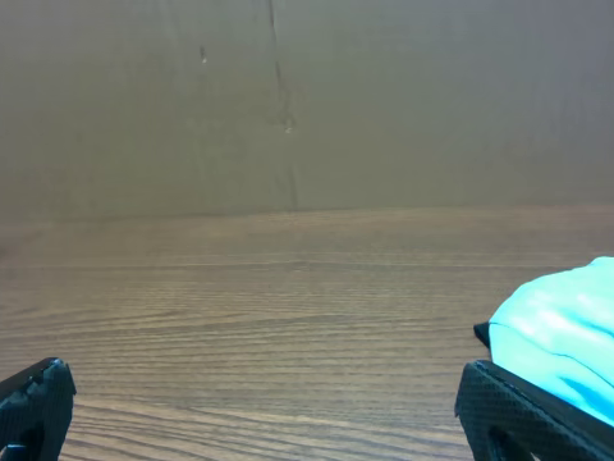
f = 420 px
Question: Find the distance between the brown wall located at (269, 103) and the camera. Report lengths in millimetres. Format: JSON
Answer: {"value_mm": 572}

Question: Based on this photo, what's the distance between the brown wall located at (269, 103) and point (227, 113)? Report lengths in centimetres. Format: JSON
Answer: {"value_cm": 6.4}

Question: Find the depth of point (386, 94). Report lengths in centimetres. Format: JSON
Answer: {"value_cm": 55.2}

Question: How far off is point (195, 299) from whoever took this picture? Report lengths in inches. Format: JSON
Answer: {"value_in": 17.9}

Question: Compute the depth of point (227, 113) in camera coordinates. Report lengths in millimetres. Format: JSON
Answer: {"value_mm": 584}

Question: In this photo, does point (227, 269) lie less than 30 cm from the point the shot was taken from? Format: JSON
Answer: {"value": false}

